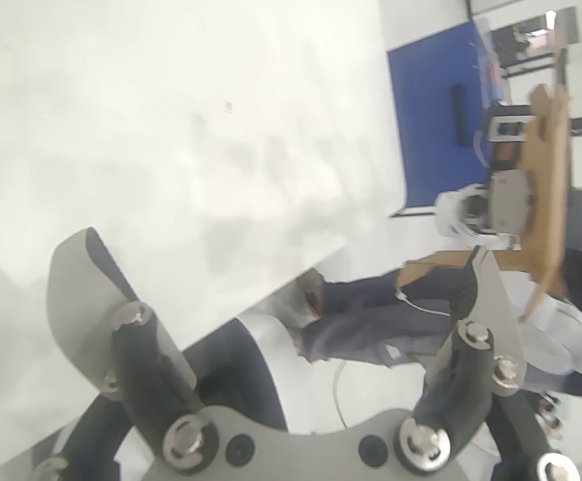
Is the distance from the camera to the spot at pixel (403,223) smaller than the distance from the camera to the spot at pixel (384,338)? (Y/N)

N

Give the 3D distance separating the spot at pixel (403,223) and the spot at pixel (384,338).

approximately 1682 mm

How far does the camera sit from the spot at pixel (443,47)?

approximately 680 mm

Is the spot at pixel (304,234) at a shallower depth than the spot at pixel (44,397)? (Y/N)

N

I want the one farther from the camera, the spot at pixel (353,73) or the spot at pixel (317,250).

the spot at pixel (353,73)

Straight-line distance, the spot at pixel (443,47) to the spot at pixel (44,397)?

approximately 885 mm

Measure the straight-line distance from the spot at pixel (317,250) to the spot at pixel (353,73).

approximately 343 mm

